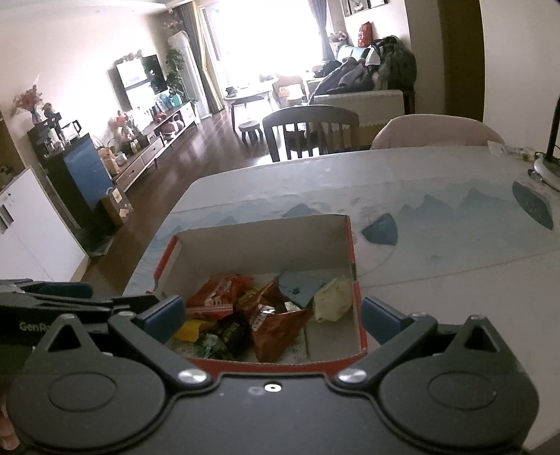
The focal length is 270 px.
| distance from camera to the surface at (286, 74) | 4.19 meters |
| sensor-to-surface at (368, 31) distance | 2.40 meters |
| camera-to-surface at (232, 154) distance | 2.97 meters |
| the surface at (87, 68) distance to camera | 2.08 meters |
| the surface at (453, 45) depth (from camera) | 1.48 meters |
| distance camera to the surface at (136, 247) | 1.91 meters |
| distance the surface at (368, 31) to the surface at (57, 119) | 3.34 meters |
| the surface at (57, 119) camera range | 1.68 meters |
